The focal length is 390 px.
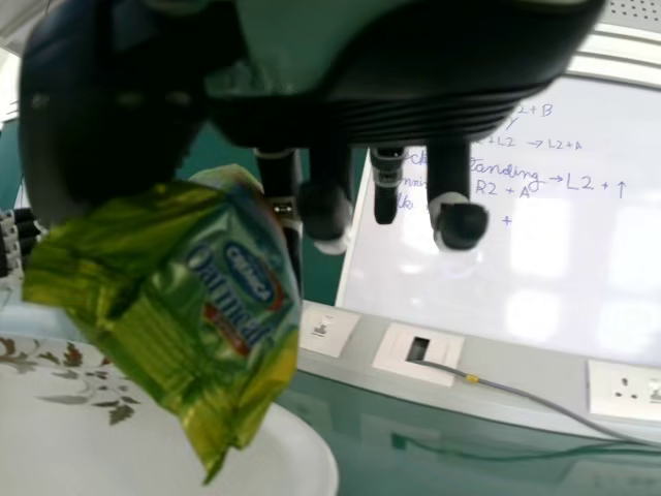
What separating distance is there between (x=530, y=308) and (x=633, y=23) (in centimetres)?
57.7

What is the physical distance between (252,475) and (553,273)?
19.37 inches

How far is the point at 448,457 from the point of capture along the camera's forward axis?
0.320m

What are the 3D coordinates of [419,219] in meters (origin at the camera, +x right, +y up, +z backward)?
(0.109, 0.046, -0.619)

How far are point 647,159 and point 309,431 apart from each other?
617 mm

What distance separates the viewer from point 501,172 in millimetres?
583

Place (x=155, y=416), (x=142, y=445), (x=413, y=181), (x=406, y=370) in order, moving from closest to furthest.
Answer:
(x=142, y=445) → (x=155, y=416) → (x=406, y=370) → (x=413, y=181)

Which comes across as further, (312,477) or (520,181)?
(520,181)

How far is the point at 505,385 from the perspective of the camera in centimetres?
43.5

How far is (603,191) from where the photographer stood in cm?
52.2

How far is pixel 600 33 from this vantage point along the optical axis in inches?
21.71

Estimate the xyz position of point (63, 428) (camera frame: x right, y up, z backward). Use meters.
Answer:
(-0.168, -0.105, -0.173)

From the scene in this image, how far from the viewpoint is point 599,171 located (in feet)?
1.734

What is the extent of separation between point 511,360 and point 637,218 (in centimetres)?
29.3

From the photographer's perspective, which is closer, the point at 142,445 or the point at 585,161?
the point at 142,445

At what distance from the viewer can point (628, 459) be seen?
0.312 meters

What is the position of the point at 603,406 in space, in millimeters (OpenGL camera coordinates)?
(306, -193, -393)

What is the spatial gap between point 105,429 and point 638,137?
0.747 m

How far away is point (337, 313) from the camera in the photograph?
59.6cm

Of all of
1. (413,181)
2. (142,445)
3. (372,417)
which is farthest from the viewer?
(413,181)

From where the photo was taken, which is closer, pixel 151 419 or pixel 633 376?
pixel 151 419

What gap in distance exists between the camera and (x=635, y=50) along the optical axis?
0.527 meters

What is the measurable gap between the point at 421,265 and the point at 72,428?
1.673 feet
